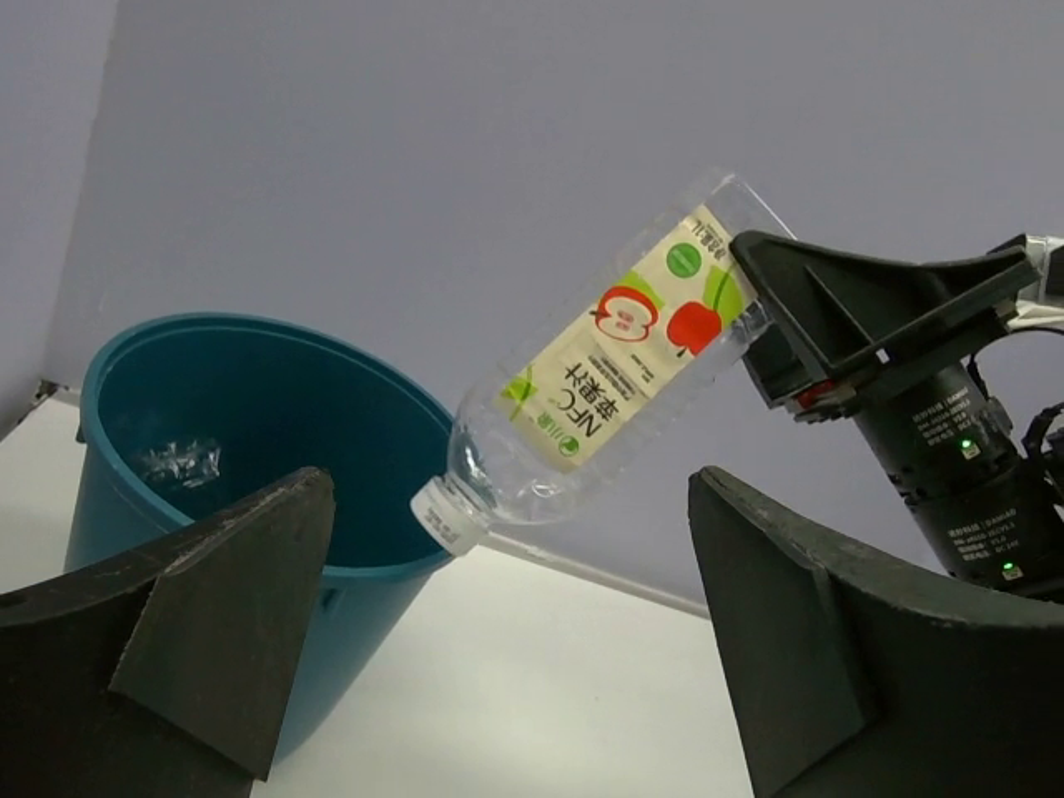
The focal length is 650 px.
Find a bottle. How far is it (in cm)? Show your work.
Location: (571, 406)
Edge pixels: (431, 534), (777, 218)
Size in pixels = sqrt((777 - 431)^2 + (534 - 218)^2) = 469 px
Actual size ≈ 22.1 cm
Depth = focal length * actual size / size in pixels = 650 * 22.1 / 469 = 30.6 cm
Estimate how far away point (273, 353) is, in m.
0.482
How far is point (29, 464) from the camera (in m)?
0.594
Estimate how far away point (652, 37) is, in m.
0.583
